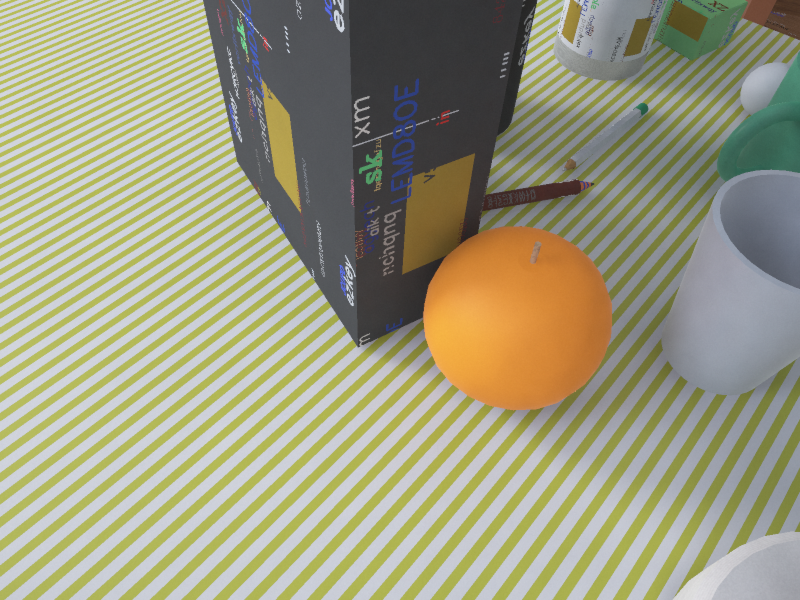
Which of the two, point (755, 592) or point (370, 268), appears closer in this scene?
point (755, 592)

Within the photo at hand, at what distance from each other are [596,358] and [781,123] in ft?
0.67

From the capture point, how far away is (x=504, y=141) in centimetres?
41.3

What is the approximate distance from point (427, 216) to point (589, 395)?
118 mm

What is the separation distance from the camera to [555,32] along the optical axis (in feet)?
1.64

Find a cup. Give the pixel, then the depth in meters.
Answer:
(731,296), 0.251 meters

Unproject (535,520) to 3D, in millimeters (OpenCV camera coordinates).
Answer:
(56, 91, 262)

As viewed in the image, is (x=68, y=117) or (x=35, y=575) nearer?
(x=35, y=575)

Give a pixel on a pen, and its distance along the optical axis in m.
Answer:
(534, 194), 0.372 m

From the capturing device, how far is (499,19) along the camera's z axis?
8.13 inches

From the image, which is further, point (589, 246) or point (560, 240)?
point (589, 246)

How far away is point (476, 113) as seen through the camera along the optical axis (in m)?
0.23

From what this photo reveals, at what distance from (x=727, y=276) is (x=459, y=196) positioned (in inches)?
4.35

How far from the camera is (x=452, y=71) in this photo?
0.21 meters

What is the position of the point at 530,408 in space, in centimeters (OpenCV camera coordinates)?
(5.5, 4.6, 26.6)

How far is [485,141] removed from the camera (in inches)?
9.75

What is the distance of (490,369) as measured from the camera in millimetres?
247

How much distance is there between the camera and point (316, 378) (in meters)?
0.30
